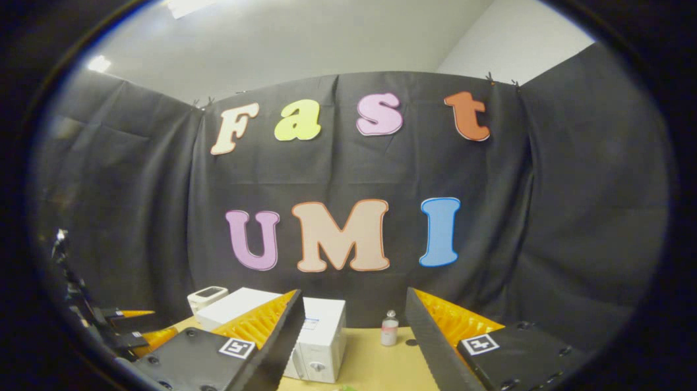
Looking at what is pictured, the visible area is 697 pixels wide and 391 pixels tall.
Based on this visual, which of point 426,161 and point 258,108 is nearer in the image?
point 426,161

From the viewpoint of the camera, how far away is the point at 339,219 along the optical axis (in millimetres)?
798

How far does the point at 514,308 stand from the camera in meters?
0.578

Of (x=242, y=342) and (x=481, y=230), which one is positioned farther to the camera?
(x=481, y=230)

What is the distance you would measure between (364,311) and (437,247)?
0.424m

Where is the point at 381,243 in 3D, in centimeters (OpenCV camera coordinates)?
(12.3, 20.2, 76.6)

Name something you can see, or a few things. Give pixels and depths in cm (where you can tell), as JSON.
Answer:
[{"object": "table", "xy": [387, 377]}, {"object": "bottle", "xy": [389, 330], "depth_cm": 58.6}, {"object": "microwave oven", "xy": [319, 344], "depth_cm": 38.0}]

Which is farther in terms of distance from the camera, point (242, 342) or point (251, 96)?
point (251, 96)

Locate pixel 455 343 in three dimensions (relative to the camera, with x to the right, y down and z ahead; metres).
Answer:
(0.051, 0.079, 0.067)

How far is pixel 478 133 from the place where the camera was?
29.31 inches

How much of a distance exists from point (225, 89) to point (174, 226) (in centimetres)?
94.5

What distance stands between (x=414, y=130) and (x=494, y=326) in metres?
0.839

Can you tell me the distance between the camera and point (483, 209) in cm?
71.8

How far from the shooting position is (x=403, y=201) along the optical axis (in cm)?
77.1

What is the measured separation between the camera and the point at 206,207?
920mm

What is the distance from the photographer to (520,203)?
0.685m

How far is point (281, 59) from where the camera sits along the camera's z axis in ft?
3.166

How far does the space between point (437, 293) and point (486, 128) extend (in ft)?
2.727
